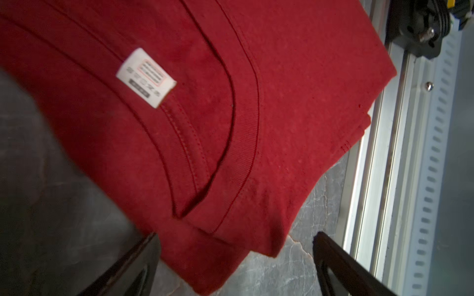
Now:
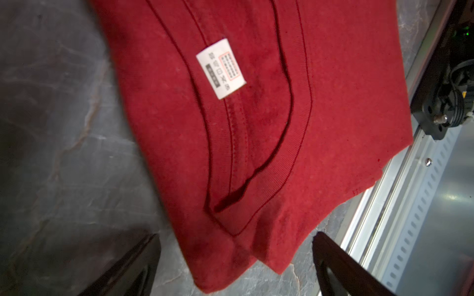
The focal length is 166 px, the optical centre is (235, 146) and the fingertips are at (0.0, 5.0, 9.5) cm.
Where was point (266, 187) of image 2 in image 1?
[233, 176]
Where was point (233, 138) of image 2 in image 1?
[182, 141]
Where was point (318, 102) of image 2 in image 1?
[264, 71]
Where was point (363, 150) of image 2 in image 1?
[337, 102]
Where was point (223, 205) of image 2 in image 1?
[190, 207]
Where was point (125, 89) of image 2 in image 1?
[59, 133]
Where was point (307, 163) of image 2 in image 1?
[274, 137]
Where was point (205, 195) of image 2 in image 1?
[170, 204]
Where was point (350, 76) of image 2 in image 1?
[293, 31]
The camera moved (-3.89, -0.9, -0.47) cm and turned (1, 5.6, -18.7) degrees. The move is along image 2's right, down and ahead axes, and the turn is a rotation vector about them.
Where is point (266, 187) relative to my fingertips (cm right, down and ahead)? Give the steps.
Same point in image 1: (233, 176)
Lens distortion: small
Without the rotation = (233, 176) rotated by (-1, -5.6, 18.7) degrees = (207, 174)
Disparity in x = 207 - 266 = -59 px
Pixels from centre = 207 - 235 = -28 px
Depth = (focal length * move right - pixels from centre * move ahead) / disparity = (166 * (-3.89) - (-28) * (-0.47)) / (-59) = (-645.74 - 13.16) / (-59) = -658.9 / (-59) = 11.2 cm
Right of the camera: about 2.1 cm
Down from the camera: about 2.6 cm
From the fingertips = (right, down, depth) - fingertips = (2.1, 2.6, 11.2) - (0.0, 5.0, 9.5) = (2.1, -2.4, 1.7) cm
Between the fingers? no
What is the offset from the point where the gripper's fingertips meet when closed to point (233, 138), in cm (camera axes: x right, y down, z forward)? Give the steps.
Same point in image 1: (182, 141)
Lens distortion: small
Without the rotation = (182, 141) rotated by (-1, -5.6, 18.7) degrees = (168, 124)
Disparity in x = 168 - 233 = -65 px
Pixels from centre = 168 - 235 = -67 px
Depth = (focal length * move right - pixels from centre * move ahead) / disparity = (166 * (-3.89) - (-67) * (-0.47)) / (-65) = (-645.74 - 31.49) / (-65) = -677.23 / (-65) = 10.4 cm
Right of the camera = (x - centre x) * depth / focal length = (233 - 235) * 10.4 / 166 = -0.1 cm
Down from the camera = (y - centre y) * depth / focal length = (138 - 146) * 10.4 / 166 = -0.5 cm
From the fingertips = (right, down, depth) - fingertips = (-0.1, -0.5, 10.4) - (0.0, 5.0, 9.5) = (-0.1, -5.5, 0.9) cm
Between the fingers? no
